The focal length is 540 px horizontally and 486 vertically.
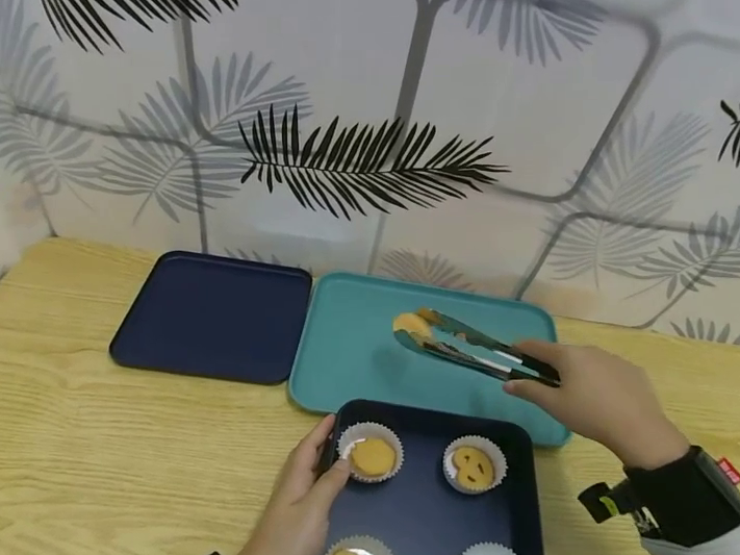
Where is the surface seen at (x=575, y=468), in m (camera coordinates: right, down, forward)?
(0.209, 0.215, 0.529)

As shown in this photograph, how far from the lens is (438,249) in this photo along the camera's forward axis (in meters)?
0.638

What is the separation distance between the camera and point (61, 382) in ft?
1.752

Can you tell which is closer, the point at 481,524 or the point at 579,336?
the point at 481,524

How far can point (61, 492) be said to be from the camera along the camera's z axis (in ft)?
1.505

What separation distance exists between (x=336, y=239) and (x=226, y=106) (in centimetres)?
20.3

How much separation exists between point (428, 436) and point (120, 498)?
27.3 centimetres

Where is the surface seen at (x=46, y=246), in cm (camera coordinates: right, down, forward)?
(-39.0, -4.1, 67.3)

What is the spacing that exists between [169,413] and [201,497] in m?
0.100

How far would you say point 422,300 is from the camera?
663 mm

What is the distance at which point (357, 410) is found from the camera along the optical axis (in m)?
0.495

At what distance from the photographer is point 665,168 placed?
0.509 meters

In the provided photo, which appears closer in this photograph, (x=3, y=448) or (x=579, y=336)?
(x=3, y=448)

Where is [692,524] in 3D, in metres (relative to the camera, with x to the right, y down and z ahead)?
(0.220, 0.186, 0.349)

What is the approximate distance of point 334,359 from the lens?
1.941ft

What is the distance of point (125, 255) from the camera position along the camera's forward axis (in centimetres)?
67.1

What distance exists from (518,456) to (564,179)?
30.5 cm

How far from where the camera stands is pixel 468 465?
20.26 inches

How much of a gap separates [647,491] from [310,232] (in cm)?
44.5

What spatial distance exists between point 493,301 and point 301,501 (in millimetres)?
385
